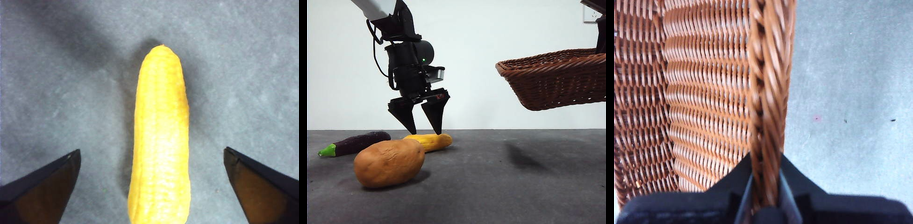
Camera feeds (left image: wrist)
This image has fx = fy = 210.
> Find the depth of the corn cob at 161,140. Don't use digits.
fifteen centimetres
